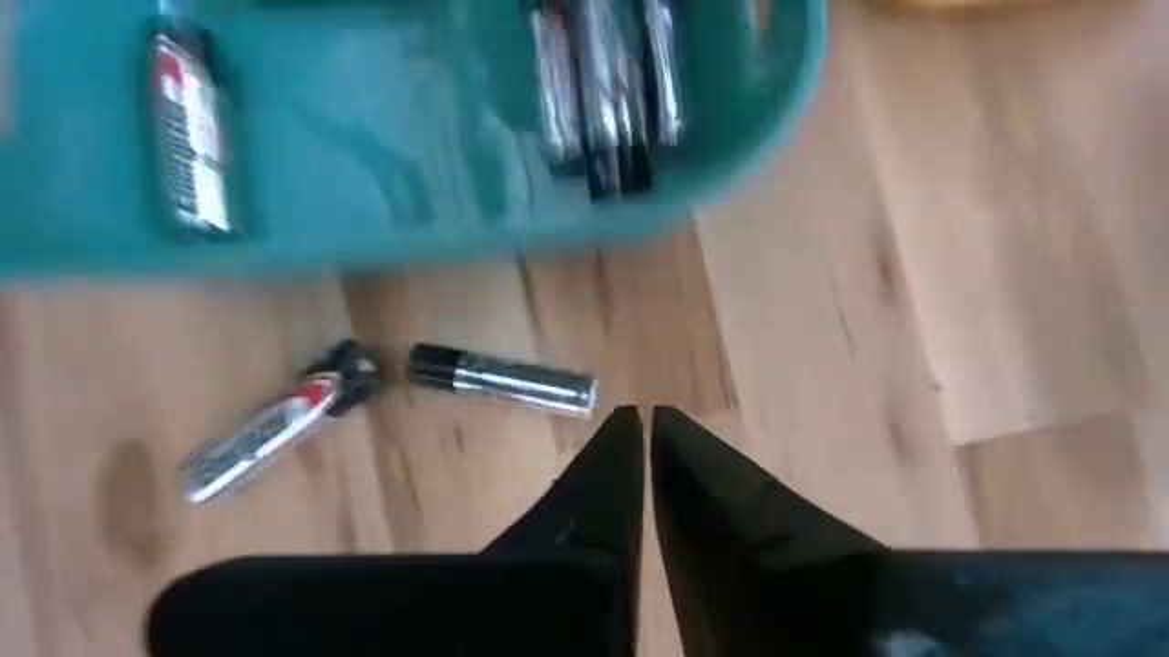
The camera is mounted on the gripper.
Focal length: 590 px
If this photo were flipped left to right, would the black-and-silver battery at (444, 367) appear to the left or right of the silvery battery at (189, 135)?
Left
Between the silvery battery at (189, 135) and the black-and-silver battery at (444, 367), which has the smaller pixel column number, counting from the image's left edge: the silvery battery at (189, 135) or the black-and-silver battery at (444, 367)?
The silvery battery
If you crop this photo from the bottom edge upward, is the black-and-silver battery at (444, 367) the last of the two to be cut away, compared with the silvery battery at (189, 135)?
No
